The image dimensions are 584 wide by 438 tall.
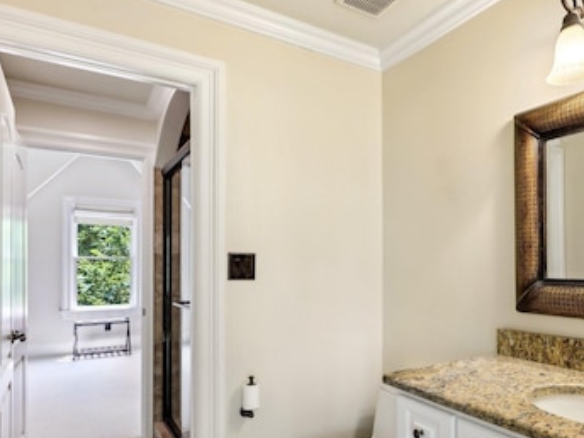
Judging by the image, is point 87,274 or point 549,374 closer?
point 549,374

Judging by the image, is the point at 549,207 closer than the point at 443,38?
Yes

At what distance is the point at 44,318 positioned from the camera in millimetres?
6904

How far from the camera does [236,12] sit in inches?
89.3

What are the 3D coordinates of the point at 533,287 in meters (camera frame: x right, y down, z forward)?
(0.89, 0.25, 1.53)

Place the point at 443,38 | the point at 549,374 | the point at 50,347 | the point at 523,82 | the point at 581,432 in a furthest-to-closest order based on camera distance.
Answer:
the point at 50,347 > the point at 443,38 > the point at 523,82 > the point at 549,374 > the point at 581,432

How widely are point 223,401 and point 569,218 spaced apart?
5.33 feet

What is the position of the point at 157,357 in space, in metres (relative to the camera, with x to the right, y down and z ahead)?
(-0.95, 1.04, 3.55)

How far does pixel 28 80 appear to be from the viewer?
11.4 ft

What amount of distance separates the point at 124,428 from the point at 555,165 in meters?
3.67

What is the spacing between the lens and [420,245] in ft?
7.19

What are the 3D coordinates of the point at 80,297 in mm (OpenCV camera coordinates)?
(-2856, 1169, 7107)

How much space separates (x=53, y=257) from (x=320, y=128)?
5.77 metres

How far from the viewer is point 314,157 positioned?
2.38 meters

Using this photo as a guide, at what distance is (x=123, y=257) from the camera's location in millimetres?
7427

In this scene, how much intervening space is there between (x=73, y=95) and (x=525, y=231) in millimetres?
3168

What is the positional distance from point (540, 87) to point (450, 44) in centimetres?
60

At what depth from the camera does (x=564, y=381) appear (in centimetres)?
122

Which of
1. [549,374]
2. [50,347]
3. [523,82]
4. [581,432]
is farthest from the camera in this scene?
[50,347]

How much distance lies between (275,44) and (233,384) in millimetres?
1609

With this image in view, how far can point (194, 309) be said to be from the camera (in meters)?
2.11

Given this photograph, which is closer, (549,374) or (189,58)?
(549,374)

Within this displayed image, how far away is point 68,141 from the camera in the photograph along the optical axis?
142 inches
